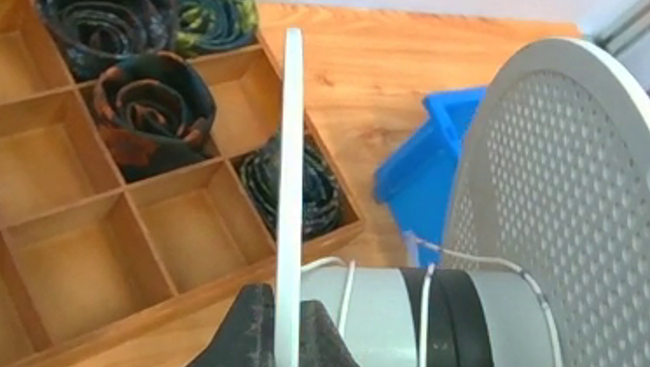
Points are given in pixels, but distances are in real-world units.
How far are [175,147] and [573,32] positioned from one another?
622mm

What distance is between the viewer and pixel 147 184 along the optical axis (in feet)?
1.690

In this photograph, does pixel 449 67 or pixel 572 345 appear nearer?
pixel 572 345

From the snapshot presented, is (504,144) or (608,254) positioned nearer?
(608,254)

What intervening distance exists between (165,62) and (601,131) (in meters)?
0.439

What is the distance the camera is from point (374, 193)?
26.45 inches

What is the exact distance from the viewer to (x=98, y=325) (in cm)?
49.8

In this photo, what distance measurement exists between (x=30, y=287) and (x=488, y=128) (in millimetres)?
352

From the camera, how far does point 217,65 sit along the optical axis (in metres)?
0.611

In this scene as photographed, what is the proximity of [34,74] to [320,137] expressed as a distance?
24.7 cm

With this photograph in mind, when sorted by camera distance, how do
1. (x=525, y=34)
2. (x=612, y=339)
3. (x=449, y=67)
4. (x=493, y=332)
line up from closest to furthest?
(x=612, y=339) → (x=493, y=332) → (x=449, y=67) → (x=525, y=34)

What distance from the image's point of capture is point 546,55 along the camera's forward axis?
0.181 m

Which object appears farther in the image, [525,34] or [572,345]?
[525,34]

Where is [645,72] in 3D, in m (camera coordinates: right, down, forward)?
(0.403, -0.139, 0.975)

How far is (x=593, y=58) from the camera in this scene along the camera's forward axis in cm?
15.9

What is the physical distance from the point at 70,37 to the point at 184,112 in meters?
0.102

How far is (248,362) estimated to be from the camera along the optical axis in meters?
0.102

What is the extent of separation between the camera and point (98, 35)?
0.571 metres

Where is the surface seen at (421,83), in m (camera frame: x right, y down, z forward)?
(0.097, -0.101, 0.774)

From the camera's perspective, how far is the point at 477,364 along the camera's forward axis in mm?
163

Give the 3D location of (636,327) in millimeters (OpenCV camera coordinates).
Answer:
(53, 25, 130)

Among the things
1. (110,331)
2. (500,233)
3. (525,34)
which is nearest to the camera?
(500,233)

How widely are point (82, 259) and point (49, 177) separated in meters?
0.066
